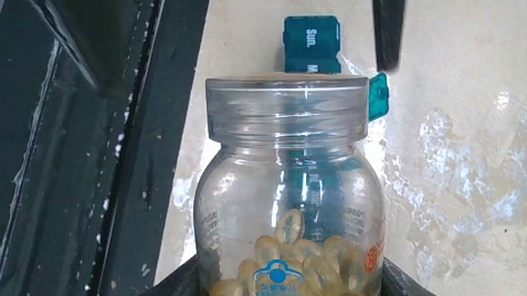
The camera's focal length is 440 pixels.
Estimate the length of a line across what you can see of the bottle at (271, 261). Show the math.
Actual size ≈ 4.7 cm
Opposite edges: (199, 261), (381, 261)
Apparent size = 381 - 199 = 182 px
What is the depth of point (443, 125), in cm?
32.3
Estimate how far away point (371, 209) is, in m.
0.105
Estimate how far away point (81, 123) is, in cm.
31.0
